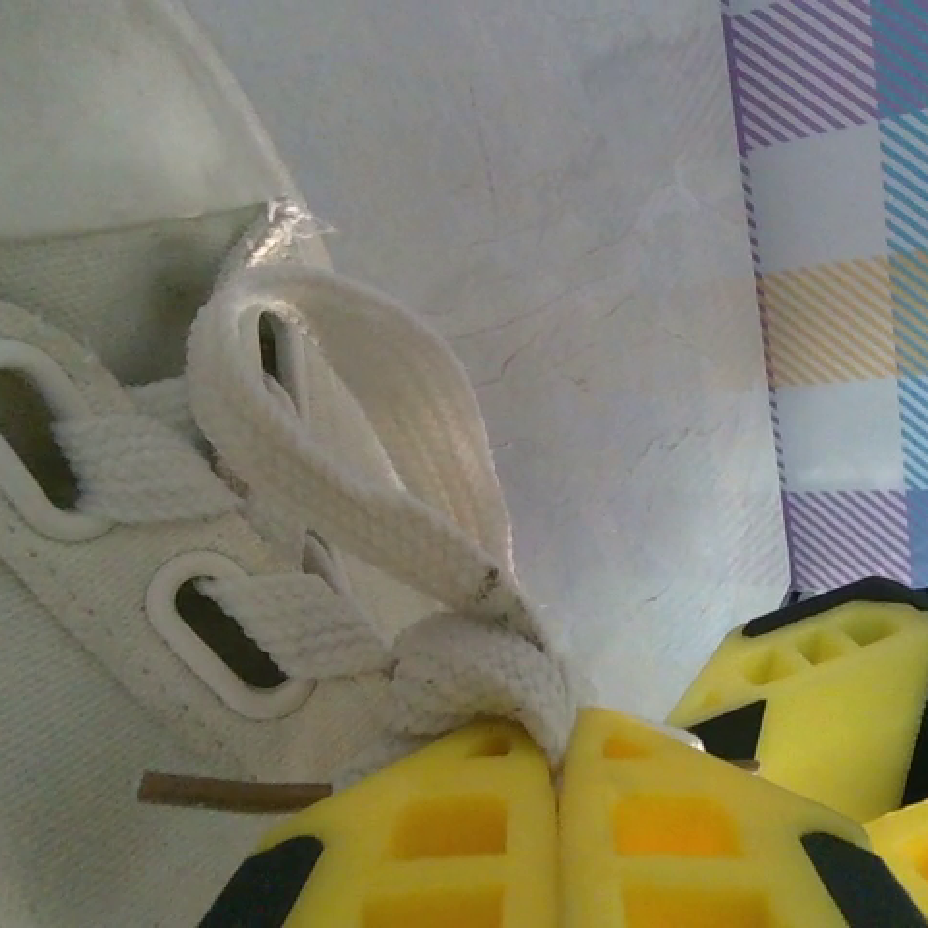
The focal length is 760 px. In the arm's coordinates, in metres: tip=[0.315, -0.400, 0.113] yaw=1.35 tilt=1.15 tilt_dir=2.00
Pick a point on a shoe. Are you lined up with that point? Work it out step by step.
Shoe: at (229, 565)
Where the gripper would land if lowered vertically: (115, 694)
Offset right in the picture: about -0.023 m (measured parallel to the ground, though from here the point appears right of the landing spot)
Offset up in the picture: about 0.023 m
Picture right, in the arm's axes = (cos(yaw), sin(yaw)) = (cos(1.35), sin(1.35)) = (0.219, 0.976)
Picture up, in the arm's axes = (-sin(yaw), cos(yaw)) = (-0.976, 0.219)
Move = offset right * picture right + offset up * picture up = -0.023 * (0.219, 0.976) + 0.023 * (-0.976, 0.219) = (-0.027, -0.017) m
Goal = tip + move = (0.315, -0.400) + (-0.027, -0.017) = (0.288, -0.417) m
Distance to move = sqrt((-0.027)^2 + (-0.017)^2) = 0.032 m
Lined up (within 0.02 m)? 0.032 >= 0.02, so no
